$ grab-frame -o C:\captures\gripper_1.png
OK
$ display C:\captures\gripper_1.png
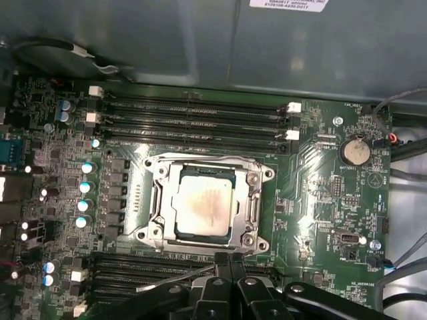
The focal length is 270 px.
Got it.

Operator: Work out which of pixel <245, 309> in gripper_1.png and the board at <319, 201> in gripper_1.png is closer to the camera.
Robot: Pixel <245, 309> in gripper_1.png.
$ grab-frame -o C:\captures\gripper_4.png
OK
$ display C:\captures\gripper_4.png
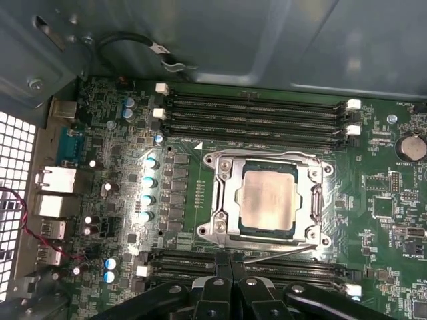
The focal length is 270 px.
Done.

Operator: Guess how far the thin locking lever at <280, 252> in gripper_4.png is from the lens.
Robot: 7.9 inches.
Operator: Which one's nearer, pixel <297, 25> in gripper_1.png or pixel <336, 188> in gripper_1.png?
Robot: Pixel <297, 25> in gripper_1.png.
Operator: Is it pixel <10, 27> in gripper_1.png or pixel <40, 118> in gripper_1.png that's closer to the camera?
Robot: Pixel <10, 27> in gripper_1.png.
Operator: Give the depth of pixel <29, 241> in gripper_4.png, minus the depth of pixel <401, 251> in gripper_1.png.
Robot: -1.7 inches.
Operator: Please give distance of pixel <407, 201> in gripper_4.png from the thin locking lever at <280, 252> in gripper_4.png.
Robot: 4.3 inches.
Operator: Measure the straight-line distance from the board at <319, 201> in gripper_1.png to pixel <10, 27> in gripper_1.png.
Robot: 9.0 inches.
